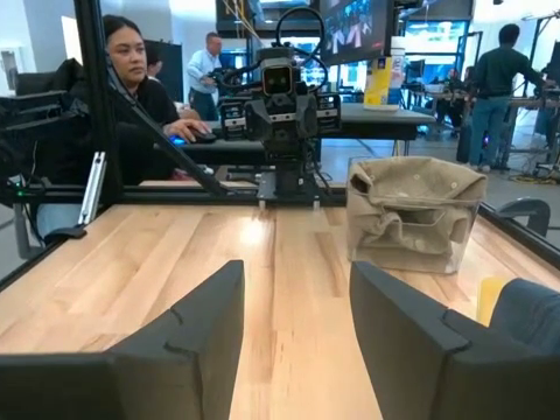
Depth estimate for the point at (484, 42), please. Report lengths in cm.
473.7 centimetres
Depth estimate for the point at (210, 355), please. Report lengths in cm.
6.5 centimetres
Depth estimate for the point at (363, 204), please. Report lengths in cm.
51.3 centimetres
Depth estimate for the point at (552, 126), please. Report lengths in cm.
398.8 centimetres
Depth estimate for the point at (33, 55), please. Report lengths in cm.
374.1 centimetres
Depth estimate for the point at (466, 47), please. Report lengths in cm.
474.4 centimetres
